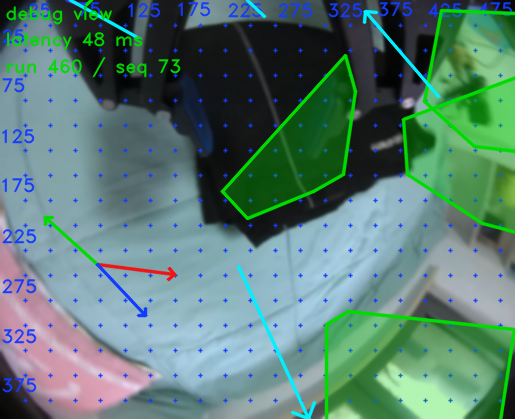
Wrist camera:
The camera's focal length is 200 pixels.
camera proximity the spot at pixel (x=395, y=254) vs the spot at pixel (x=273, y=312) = spot at pixel (x=273, y=312)
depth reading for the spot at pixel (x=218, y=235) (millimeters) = 337
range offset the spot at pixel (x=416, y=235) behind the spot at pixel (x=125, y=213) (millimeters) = 594
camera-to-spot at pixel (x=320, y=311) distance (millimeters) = 578
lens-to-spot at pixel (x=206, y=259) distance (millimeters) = 340
